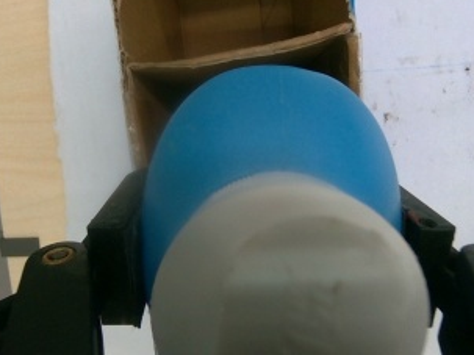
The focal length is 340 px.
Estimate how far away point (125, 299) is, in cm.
7.3
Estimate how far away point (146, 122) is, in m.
0.16
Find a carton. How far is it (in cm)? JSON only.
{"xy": [202, 27], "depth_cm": 29.6}
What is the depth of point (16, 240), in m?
0.37
